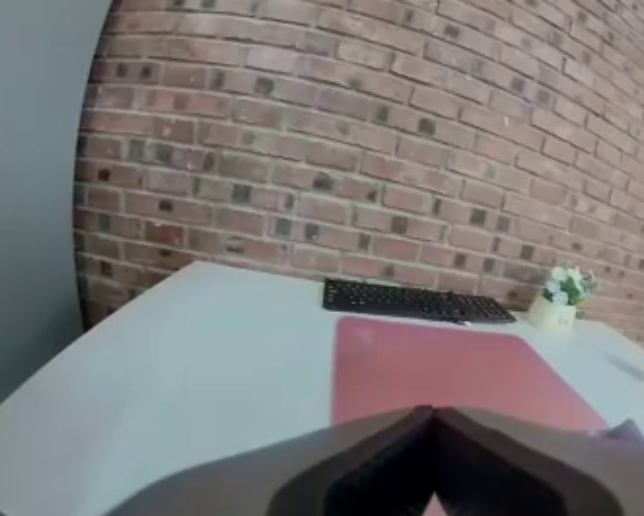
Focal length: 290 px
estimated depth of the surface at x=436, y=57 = 55.4 cm
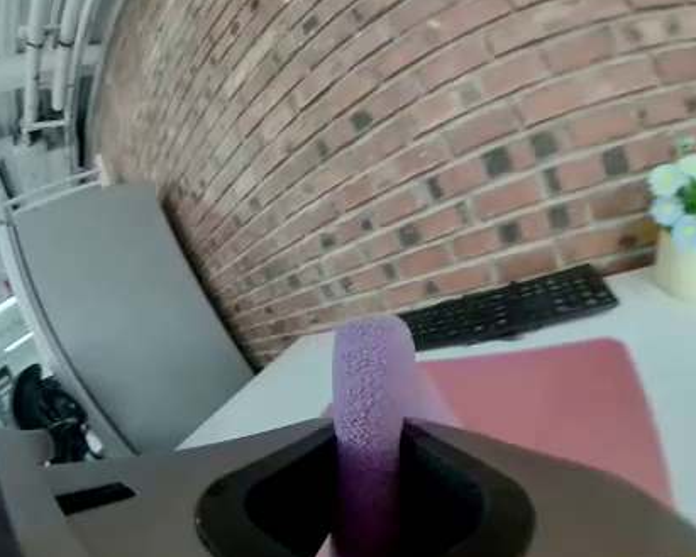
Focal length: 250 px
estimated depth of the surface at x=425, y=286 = 50.5 cm
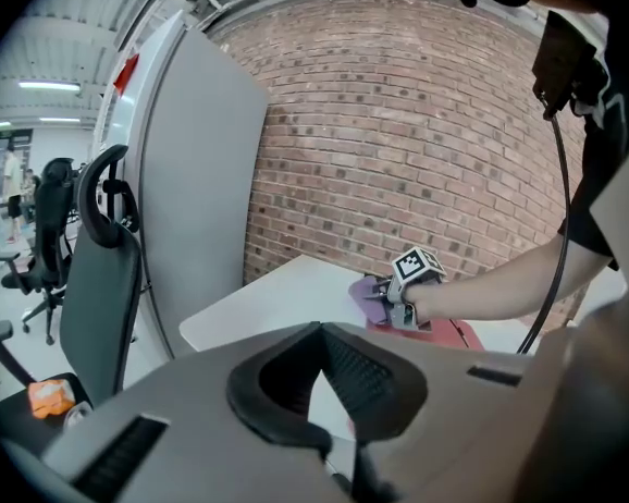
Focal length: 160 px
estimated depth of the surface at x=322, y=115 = 60.1 cm
